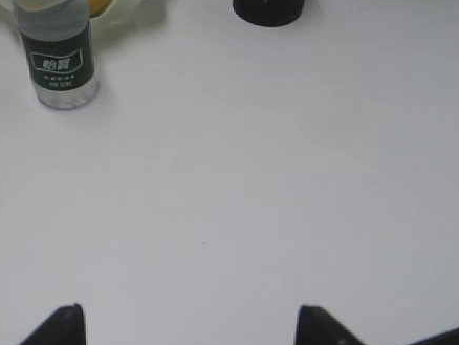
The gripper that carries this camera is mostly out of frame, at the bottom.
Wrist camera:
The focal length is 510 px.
sideways + vertical offset from gripper axis to the bottle at pixel (49, 0)
1: right 10.0cm, down 7.6cm
2: right 10.0cm, up 7.6cm
3: left 10.0cm, down 7.6cm
4: left 10.0cm, up 7.6cm
4
